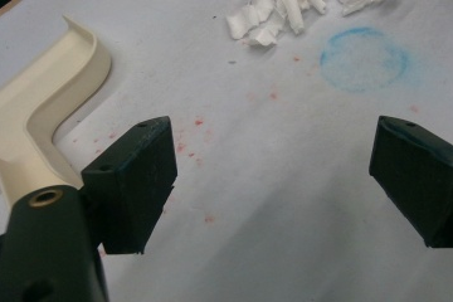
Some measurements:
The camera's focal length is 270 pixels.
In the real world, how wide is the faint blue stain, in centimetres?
About 4.4 centimetres.

